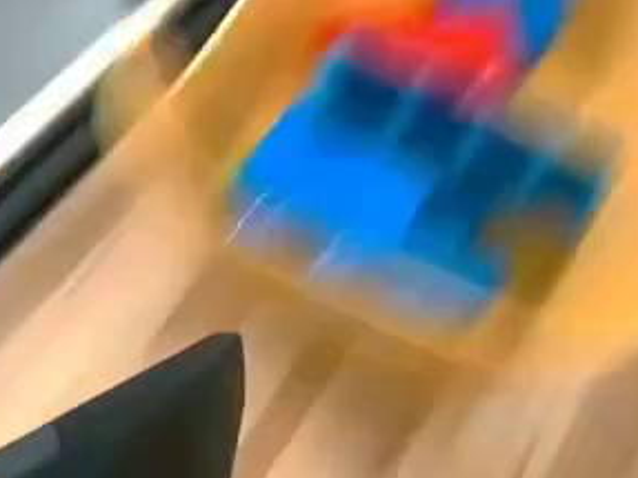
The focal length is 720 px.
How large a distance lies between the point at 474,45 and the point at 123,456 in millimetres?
291

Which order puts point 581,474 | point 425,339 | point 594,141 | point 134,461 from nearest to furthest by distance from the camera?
1. point 134,461
2. point 425,339
3. point 581,474
4. point 594,141

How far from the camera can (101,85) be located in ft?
1.098

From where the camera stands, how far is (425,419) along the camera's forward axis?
0.299 metres

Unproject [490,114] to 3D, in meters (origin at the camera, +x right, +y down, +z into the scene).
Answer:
(0.068, -0.049, 0.280)

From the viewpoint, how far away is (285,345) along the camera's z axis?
306 millimetres

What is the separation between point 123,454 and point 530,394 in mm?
265

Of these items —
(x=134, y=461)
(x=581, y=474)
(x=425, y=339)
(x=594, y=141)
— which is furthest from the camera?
(x=594, y=141)

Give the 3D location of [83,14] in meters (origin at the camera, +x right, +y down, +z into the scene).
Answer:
(-0.438, -0.423, 1.414)

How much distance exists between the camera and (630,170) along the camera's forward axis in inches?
11.32

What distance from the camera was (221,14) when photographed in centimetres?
35.8

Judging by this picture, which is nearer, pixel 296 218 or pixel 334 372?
pixel 296 218

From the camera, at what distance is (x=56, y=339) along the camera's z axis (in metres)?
0.300

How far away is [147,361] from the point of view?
0.981 feet

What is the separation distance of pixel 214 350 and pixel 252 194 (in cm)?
17.3

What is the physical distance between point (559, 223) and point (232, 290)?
0.461 ft

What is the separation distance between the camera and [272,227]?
264mm

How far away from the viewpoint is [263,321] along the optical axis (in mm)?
309

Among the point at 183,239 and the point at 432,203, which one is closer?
the point at 432,203

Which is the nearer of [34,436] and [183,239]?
[34,436]

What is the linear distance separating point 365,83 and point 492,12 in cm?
9.0

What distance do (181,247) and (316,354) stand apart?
7.4 centimetres

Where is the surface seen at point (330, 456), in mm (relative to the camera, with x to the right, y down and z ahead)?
(5, 87, 289)
